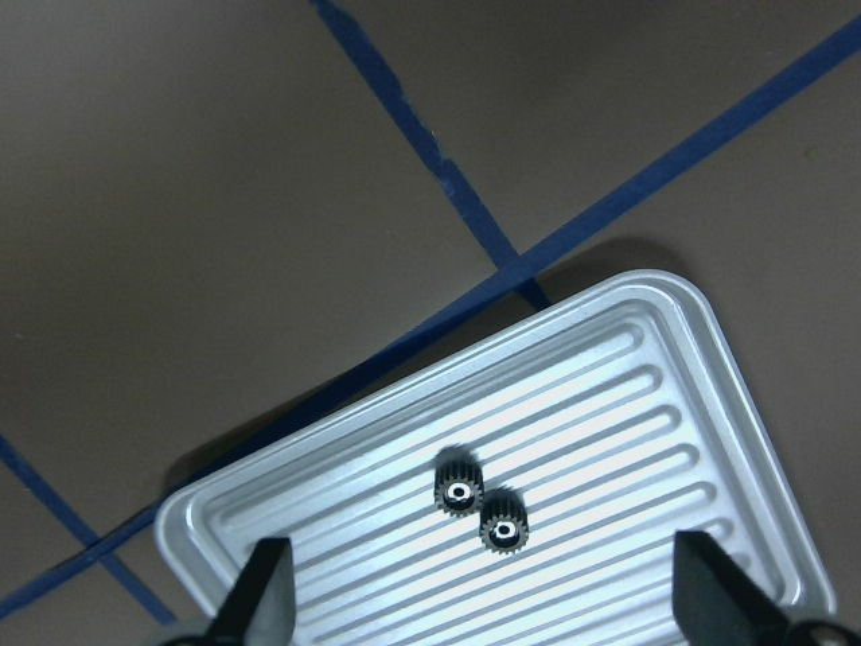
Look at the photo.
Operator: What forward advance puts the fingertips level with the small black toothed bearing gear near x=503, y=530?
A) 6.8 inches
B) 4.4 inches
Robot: B
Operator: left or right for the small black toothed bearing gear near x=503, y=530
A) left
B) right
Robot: B
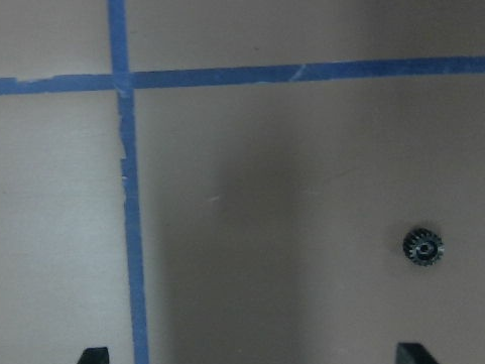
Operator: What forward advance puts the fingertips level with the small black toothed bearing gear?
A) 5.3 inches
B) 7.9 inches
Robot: A
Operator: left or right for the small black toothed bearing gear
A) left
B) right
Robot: B
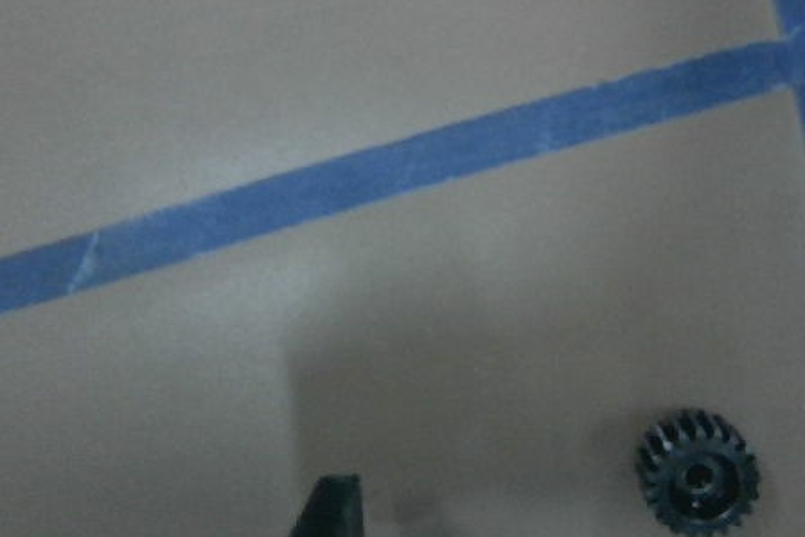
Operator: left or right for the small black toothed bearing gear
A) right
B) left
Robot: A
